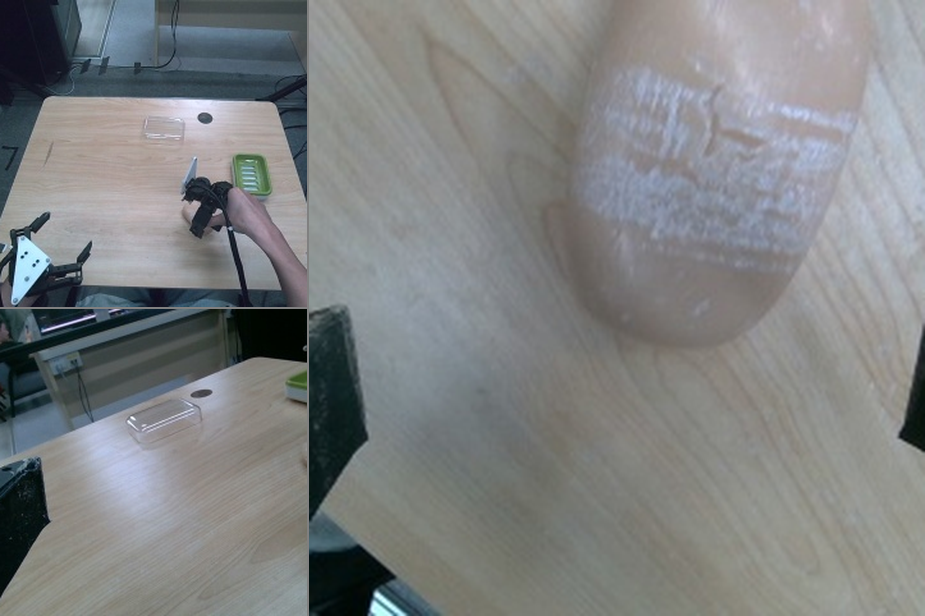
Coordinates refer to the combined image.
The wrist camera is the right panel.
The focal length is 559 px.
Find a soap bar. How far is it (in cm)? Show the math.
Location: (718, 165)
Edges: (582, 126), (834, 189)
Span in the image = √((834 - 582)² + (189 - 126)²) = 260 px
Actual span ≈ 5.5 cm
Distance = focal length · actual span / span in the image = 559 · 5.5 / 260 = 11.8 cm
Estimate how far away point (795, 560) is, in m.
0.19
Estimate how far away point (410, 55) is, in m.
0.13
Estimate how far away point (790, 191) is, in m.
0.12
